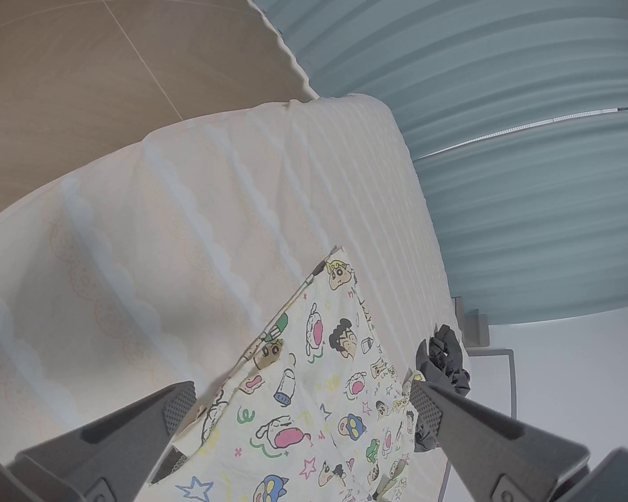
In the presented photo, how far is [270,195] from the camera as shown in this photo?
252 millimetres

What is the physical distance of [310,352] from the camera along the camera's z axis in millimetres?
242

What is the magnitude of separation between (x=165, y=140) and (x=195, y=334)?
0.559 ft

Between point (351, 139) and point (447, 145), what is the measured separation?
106.0 cm

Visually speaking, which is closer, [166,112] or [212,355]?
[212,355]

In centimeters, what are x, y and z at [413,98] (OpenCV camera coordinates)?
(56.8, -88.0, 114.1)

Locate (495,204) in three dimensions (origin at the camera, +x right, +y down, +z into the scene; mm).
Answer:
(1158, -320, 1252)

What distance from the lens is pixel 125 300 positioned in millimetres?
118

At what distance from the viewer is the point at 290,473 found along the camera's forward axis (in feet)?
0.519

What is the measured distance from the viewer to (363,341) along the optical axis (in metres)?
0.339

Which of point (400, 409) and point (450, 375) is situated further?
point (450, 375)

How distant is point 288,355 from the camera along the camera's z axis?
21.6 centimetres

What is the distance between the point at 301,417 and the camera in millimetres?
184

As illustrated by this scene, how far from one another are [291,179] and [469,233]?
63.21 inches

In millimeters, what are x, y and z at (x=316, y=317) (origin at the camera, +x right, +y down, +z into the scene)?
(4, 79, 268)

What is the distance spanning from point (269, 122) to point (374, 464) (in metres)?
0.581

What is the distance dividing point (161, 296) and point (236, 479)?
154mm

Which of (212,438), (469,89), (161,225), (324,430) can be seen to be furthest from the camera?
(469,89)

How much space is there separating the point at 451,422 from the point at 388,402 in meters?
0.415

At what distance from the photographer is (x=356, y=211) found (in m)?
0.422

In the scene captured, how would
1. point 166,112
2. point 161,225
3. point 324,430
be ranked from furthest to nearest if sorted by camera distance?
1. point 166,112
2. point 324,430
3. point 161,225

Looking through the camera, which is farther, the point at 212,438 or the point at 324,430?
the point at 324,430

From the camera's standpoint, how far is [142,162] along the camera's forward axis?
5.95 inches
